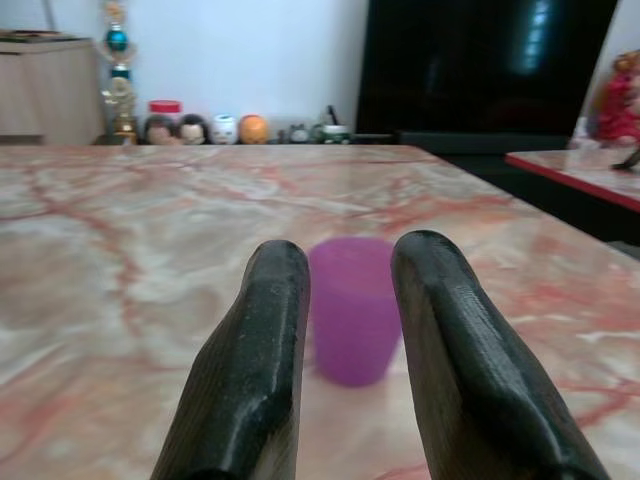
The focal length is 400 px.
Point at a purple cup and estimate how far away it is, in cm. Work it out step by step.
Position in the image: (352, 357)
Edge pixels: (347, 237), (362, 385)
Span in pixels = √((362 - 347)² + (385 - 237)²) = 149 px
Physical span ≈ 10.2 cm
Distance = focal length · physical span / span in pixels = 400 · 10.2 / 149 = 27.4 cm
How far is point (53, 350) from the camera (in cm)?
28.7
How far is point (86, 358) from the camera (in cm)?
28.2
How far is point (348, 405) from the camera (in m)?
0.262
